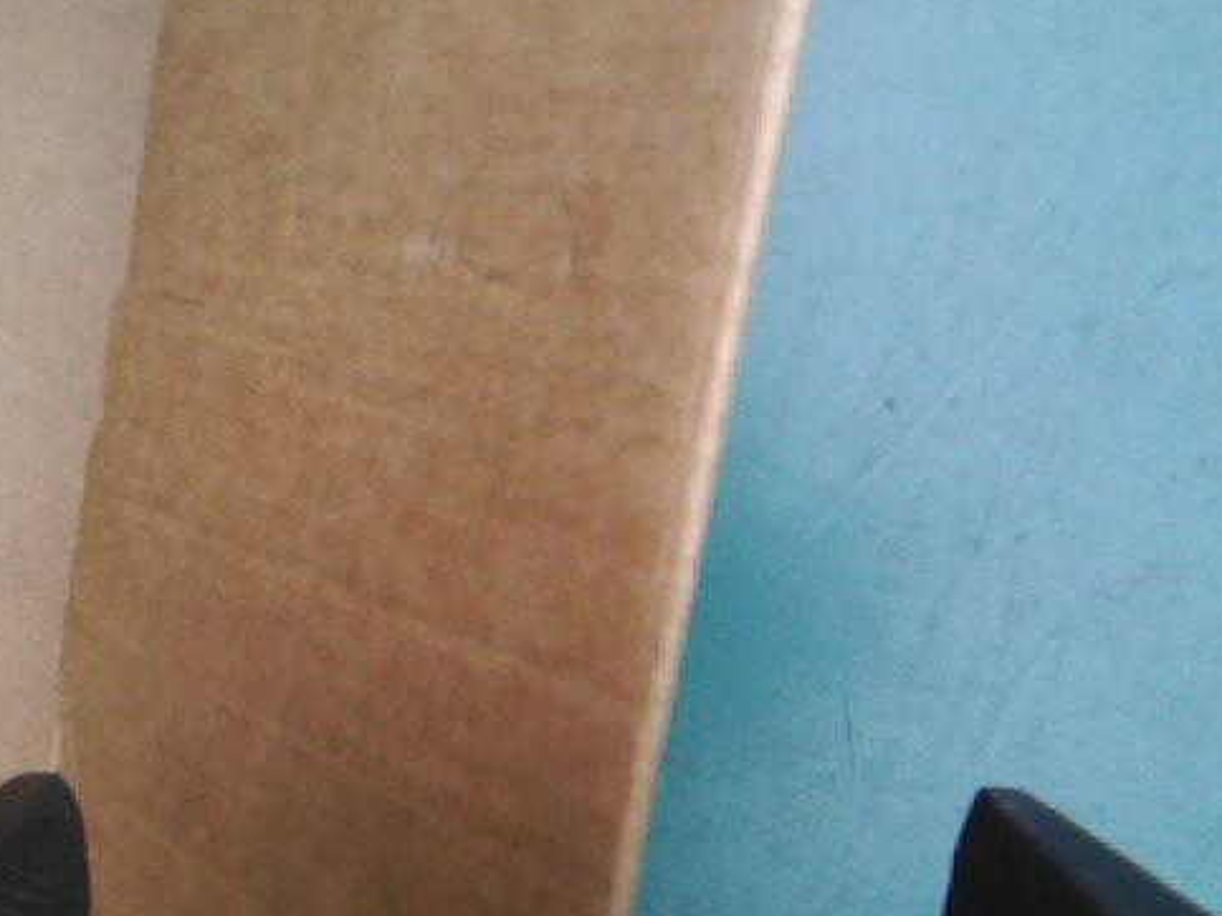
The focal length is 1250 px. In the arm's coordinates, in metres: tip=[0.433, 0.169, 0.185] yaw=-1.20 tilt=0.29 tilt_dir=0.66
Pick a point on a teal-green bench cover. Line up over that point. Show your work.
Teal-green bench cover: pixel (1015, 401)
Going straight down, the gripper lands at: (559, 681)
Offset right in the image ≈ 0.074 m
Offset up in the image ≈ 0.050 m
Image right, in the arm's axes = (cos(yaw), sin(yaw)) = (cos(-1.20), sin(-1.20)) = (0.362, -0.932)
Image up, in the arm's axes = (-sin(yaw), cos(yaw)) = (0.932, 0.362)
Move = offset right · image right + offset up · image up = 0.074 · (0.362, -0.932) + 0.050 · (0.932, 0.362) = (0.073, -0.051) m
Goal = tip + move = (0.433, 0.169) + (0.073, -0.051) = (0.506, 0.118) m
Length of the move = √(0.073² + (-0.051)²) = 0.089 m
Already lined up (within 0.02 m)? 0.089 ≥ 0.02, so no
